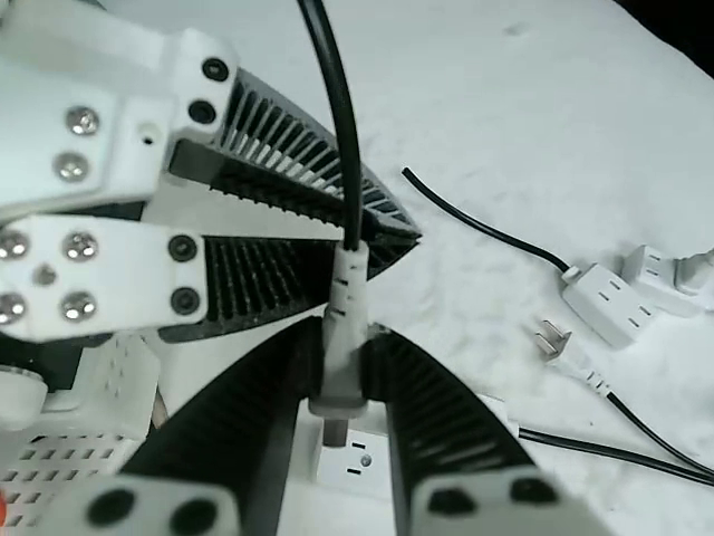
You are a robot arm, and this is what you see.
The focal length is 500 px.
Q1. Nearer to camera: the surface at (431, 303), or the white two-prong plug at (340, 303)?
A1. The white two-prong plug at (340, 303) is in front.

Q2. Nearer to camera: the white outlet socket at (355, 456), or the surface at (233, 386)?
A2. The surface at (233, 386) is in front.

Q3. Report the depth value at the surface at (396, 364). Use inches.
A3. It's about 4.6 inches away.

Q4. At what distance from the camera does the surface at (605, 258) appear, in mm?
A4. Approximately 331 millimeters.

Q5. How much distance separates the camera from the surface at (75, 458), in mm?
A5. The surface at (75, 458) sits about 227 millimeters away.

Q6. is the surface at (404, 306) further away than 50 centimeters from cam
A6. no

